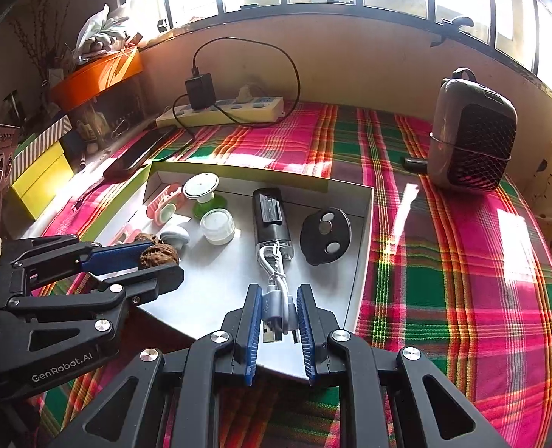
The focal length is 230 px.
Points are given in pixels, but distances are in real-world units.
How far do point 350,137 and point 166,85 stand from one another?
18.65 inches

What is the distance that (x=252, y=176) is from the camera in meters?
0.209

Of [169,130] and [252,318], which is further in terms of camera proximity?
[169,130]

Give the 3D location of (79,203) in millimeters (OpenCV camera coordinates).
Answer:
(-294, -35, 256)

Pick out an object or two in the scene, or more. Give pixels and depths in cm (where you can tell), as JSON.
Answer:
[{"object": "pale power strip", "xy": [259, 112], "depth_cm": 35.1}, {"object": "short white charging cable", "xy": [275, 282]}, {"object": "grey mesh-fronted heater", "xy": [471, 145]}]

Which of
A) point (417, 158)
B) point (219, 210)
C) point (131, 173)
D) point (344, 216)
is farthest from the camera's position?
point (131, 173)

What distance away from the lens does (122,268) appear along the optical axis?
135 mm

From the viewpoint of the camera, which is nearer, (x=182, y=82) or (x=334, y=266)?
(x=334, y=266)

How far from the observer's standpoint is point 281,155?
11.15 inches

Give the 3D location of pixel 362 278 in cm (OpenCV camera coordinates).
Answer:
(5.0, 3.2, 12.6)

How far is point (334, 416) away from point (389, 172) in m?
0.249

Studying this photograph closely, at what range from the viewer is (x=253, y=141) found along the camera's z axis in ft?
1.037

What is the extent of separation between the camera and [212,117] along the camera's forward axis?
376 mm

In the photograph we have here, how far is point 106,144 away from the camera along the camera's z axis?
421mm

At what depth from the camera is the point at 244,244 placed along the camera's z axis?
190 millimetres

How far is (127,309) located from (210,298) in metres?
0.070

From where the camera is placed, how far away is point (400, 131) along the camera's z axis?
329 millimetres

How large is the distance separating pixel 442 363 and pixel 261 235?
0.163 metres
